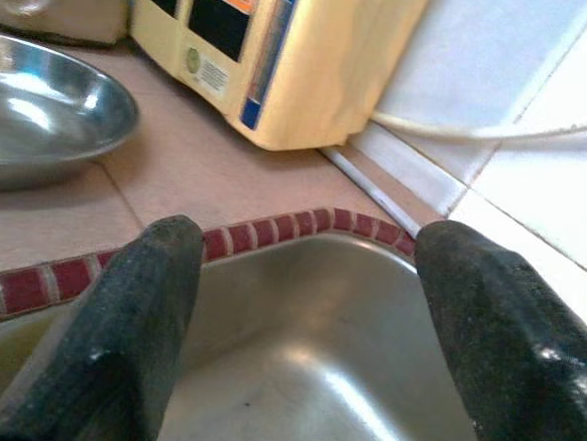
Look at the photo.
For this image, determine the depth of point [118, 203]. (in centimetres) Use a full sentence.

From the viewpoint of this photo, point [118, 203] is 22 centimetres away.

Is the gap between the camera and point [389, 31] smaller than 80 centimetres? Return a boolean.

True

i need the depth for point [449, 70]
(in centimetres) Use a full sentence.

From the lens, point [449, 70] is about 35 centimetres away.

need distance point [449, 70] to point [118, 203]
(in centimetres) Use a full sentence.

The 3D distance between point [449, 70] and point [118, 203] comes to 29 centimetres.

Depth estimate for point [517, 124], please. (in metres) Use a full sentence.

The distance from the camera to point [517, 124] is 0.32 metres.

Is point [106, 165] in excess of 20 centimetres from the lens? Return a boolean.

True

